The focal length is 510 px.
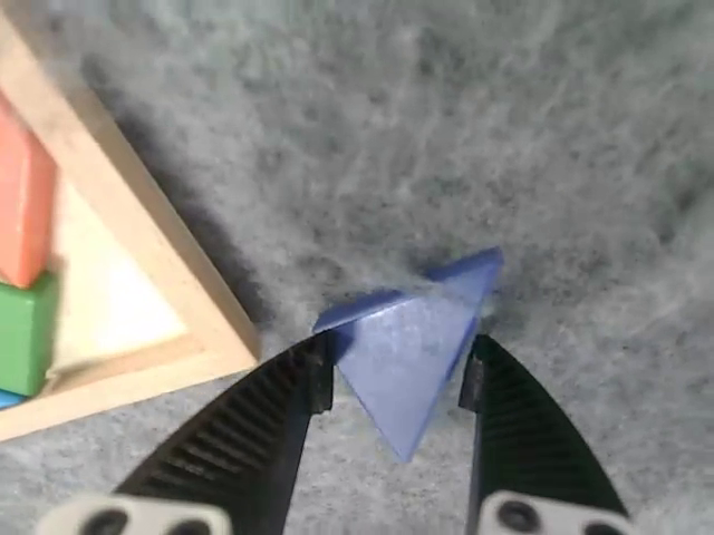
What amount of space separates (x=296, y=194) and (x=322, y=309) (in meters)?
0.031

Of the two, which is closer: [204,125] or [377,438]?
[204,125]

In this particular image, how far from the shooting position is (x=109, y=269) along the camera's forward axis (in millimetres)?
111

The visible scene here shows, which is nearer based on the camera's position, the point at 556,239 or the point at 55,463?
the point at 556,239

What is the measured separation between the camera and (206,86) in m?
0.089

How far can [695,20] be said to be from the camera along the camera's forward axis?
8.0cm

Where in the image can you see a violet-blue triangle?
[413, 336]

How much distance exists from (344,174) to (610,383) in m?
0.088

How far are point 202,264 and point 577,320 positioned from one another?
0.085m

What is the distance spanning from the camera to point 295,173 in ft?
0.322

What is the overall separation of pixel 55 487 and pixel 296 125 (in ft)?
0.499

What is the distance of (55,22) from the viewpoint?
83mm

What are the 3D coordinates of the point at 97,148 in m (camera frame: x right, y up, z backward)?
(-0.043, 0.019, -0.087)

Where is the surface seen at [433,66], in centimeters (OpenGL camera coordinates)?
(1.4, 3.3, -8.6)

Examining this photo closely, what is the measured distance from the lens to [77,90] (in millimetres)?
87

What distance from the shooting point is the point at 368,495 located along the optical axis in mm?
164

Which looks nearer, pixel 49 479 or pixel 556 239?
pixel 556 239

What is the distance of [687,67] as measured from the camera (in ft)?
0.276
